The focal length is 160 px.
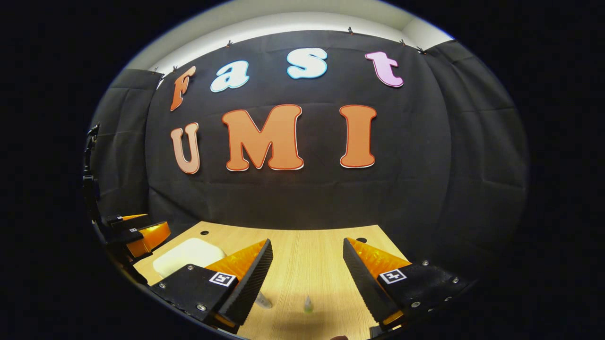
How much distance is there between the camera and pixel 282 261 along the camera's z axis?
1.590 ft

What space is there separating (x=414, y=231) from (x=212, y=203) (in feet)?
3.81

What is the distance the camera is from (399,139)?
1.835 ft

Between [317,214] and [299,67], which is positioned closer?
[299,67]

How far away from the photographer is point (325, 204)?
679mm

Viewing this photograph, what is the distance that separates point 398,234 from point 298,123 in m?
0.84

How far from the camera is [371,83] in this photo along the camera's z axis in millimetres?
496

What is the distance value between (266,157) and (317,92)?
14.75 inches

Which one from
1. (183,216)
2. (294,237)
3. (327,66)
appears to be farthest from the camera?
(183,216)

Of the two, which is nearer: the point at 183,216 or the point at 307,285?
the point at 307,285

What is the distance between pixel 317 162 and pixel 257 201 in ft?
1.16

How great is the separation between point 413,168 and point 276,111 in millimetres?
686

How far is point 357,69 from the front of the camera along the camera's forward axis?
1.578 ft

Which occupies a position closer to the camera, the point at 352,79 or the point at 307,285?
the point at 307,285

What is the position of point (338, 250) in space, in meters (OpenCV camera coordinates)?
(0.147, 0.347, 0.531)

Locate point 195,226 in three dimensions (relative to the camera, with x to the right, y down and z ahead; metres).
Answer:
(-0.674, 0.373, 0.738)

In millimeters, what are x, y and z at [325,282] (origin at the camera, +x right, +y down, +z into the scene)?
(73, 382, 358)

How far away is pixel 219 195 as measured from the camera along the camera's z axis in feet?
2.35

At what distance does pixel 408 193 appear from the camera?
2.047 ft

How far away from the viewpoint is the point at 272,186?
67.0 centimetres

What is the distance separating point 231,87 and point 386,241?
41.84 inches

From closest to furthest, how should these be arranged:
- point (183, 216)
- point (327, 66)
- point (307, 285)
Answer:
point (307, 285) → point (327, 66) → point (183, 216)

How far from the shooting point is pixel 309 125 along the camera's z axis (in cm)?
57.4
